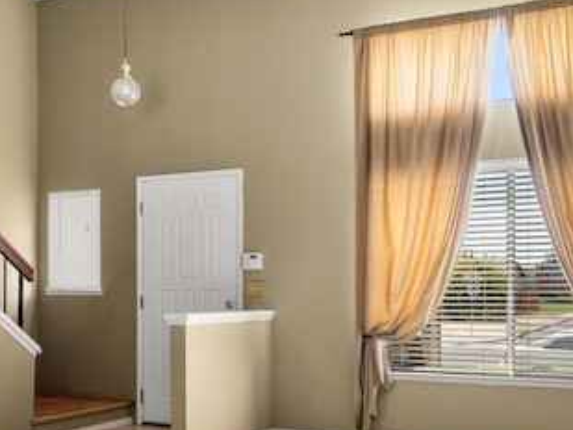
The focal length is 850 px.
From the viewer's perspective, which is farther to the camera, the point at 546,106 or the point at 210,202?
the point at 210,202

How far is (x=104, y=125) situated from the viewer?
7453mm

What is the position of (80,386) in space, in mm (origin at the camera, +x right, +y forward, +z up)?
(-1841, 7410, -1534)

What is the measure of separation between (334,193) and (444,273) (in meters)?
1.03

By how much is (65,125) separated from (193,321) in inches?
116

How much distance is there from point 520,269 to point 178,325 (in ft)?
7.79

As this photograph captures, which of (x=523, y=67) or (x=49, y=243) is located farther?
(x=49, y=243)

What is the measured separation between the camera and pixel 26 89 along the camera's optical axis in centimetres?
768

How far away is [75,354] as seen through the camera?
746 centimetres

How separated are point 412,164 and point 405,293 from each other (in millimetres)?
914

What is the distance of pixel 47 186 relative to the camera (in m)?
7.70

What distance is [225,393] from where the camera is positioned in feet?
19.4

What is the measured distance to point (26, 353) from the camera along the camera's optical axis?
5957 millimetres

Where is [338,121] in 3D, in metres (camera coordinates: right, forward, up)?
(0.38, 6.56, 0.69)

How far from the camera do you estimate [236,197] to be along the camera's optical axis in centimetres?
687

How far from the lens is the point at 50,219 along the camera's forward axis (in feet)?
25.2

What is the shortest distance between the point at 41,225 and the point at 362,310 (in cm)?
321

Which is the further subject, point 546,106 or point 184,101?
point 184,101

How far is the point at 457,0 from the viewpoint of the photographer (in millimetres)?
6290

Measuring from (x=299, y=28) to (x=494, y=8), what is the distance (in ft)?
4.76

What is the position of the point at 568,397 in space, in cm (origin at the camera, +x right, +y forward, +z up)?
(186, 581, -122)
